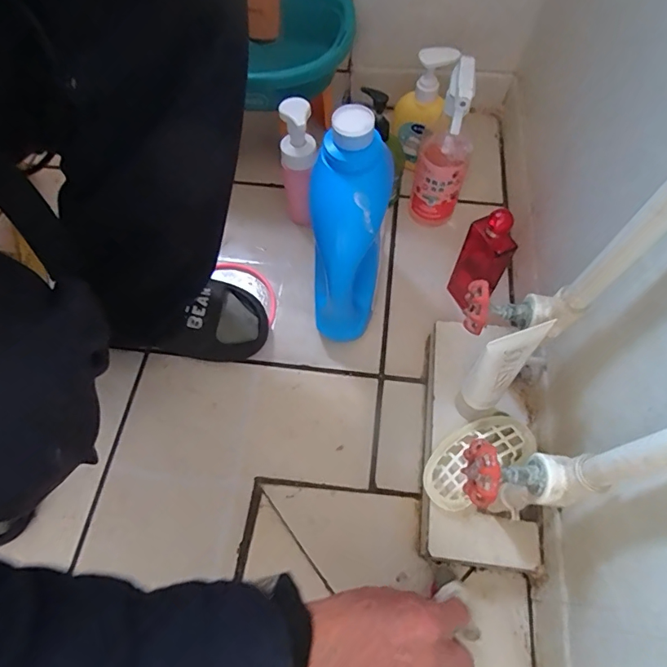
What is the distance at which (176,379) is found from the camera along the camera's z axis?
57.9 cm

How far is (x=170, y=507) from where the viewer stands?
50.5cm

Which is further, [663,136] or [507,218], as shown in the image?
[507,218]

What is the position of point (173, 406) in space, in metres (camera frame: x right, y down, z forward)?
(-0.197, 0.090, 0.565)

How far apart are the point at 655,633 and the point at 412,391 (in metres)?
0.325

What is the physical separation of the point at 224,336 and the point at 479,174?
52.0 cm

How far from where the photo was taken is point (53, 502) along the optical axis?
20.30 inches

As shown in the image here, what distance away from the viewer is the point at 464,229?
0.674 meters

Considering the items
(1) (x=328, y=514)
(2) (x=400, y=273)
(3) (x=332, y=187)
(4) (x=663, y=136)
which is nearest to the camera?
(4) (x=663, y=136)

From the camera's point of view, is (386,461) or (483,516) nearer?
(483,516)

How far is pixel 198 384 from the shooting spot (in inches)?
22.71

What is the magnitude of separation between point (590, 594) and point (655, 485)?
0.123 meters

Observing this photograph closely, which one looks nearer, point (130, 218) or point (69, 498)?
point (130, 218)

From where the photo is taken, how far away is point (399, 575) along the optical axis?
18.82 inches

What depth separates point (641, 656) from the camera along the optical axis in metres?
0.285

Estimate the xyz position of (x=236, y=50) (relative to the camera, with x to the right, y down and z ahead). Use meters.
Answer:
(-0.073, -0.212, 0.343)

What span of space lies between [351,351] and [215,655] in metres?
0.366

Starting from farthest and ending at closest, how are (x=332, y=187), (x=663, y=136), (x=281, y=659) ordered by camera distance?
(x=332, y=187) > (x=663, y=136) > (x=281, y=659)

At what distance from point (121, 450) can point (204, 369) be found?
0.132 m

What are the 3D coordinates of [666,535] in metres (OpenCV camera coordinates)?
(0.202, 0.122, 0.278)

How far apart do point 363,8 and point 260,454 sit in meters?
0.639

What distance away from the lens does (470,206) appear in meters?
0.693

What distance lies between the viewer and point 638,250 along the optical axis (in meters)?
0.322
